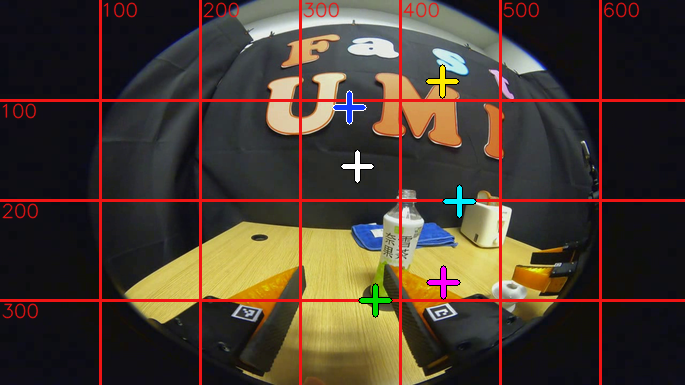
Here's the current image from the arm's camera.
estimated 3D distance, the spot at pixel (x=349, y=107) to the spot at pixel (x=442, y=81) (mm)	444
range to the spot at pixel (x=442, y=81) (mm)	454
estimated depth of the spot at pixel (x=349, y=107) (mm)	497
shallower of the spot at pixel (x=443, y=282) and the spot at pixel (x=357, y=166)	spot at pixel (x=443, y=282)
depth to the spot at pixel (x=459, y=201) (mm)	584
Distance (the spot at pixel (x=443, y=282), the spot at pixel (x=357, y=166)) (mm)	439
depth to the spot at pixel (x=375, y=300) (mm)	217
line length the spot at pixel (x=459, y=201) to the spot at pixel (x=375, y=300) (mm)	588
